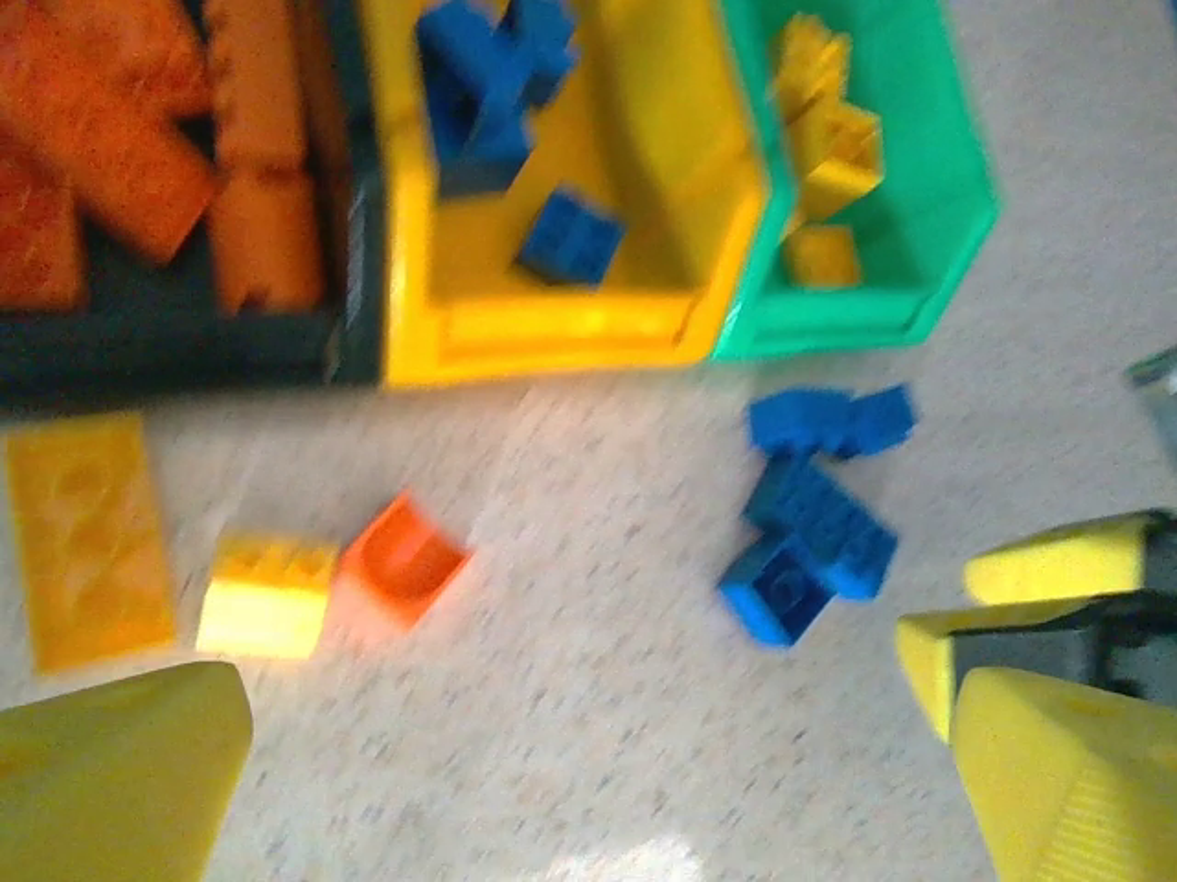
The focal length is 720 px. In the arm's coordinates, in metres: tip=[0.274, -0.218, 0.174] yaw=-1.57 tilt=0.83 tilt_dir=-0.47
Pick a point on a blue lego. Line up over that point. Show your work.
Blue lego: at (574, 239)
Where the gripper would land: (382, 652)
Error right in the picture: about 0.054 m
Error up in the picture: about 0.147 m
Picture right, in the arm's axes = (cos(yaw), sin(yaw)) = (cos(-1.57), sin(-1.57)) = (0.001, -1.000)
Picture up, in the arm's axes = (-sin(yaw), cos(yaw)) = (1.000, 0.001)
Move = error right * picture right + error up * picture up = 0.054 * (0.001, -1.000) + 0.147 * (1.000, 0.001) = (0.147, -0.054) m
Target = tip + move = (0.274, -0.218) + (0.147, -0.054) = (0.421, -0.272) m
Distance to move = sqrt(0.147^2 + (-0.054)^2) = 0.157 m
Lined up before moving (within 0.02 m)? 0.157 >= 0.02, so no
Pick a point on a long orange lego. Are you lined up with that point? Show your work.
Long orange lego: at (251, 32)
Where the gripper would land: (382, 652)
Error right in the picture: about -0.061 m
Error up in the picture: about 0.187 m
Picture right, in the arm's axes = (cos(yaw), sin(yaw)) = (cos(-1.57), sin(-1.57)) = (0.001, -1.000)
Picture up, in the arm's axes = (-sin(yaw), cos(yaw)) = (1.000, 0.001)
Move = error right * picture right + error up * picture up = -0.061 * (0.001, -1.000) + 0.187 * (1.000, 0.001) = (0.187, 0.061) m
Target = tip + move = (0.274, -0.218) + (0.187, 0.061) = (0.461, -0.157) m
Distance to move = sqrt(0.187^2 + 0.061^2) = 0.197 m
Lined up (within 0.02 m)? 0.197 >= 0.02, so no
